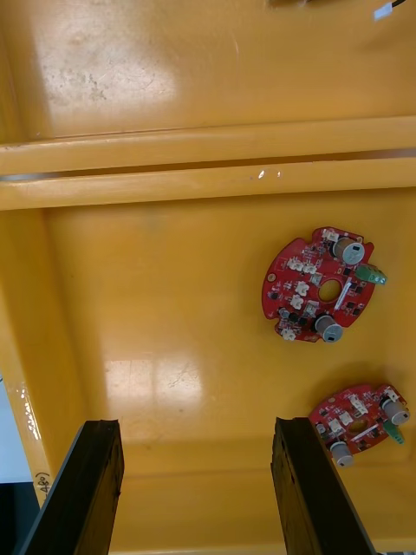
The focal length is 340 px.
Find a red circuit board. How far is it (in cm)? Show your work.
Pixel: (316, 263)
Opposite edges: (303, 340), (335, 228)
Size in the image = √((335 − 303)² + (340 − 228)²) = 116 px
Physical size ≈ 9.1 cm
Depth = focal length × physical size ÷ size in the image = 340 × 9.1 ÷ 116 = 26.7 cm
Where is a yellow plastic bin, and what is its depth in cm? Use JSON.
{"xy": [164, 176], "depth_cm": 17.5}
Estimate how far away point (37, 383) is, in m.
0.240
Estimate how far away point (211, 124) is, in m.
0.227
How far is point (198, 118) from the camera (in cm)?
22.6
